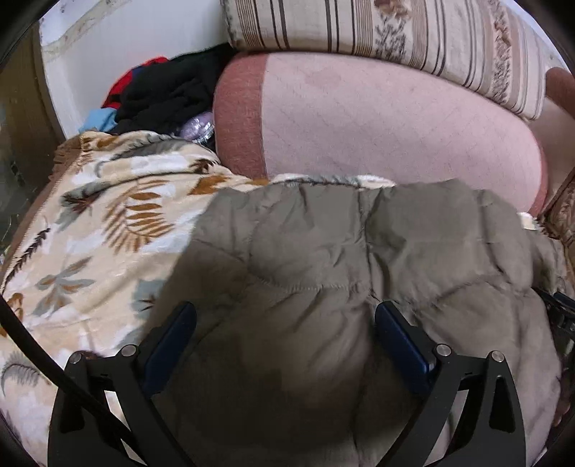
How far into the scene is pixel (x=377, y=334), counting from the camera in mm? 107 mm from the camera.
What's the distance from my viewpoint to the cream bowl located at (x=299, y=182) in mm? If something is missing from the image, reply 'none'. none
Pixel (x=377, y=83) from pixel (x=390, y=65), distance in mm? My estimate is 59 mm.
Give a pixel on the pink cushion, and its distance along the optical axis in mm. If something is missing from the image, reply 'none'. (x=395, y=119), 257 mm
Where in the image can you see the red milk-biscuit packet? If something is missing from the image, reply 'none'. none
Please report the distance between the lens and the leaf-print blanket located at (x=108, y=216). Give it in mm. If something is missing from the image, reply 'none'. That's 255 mm.
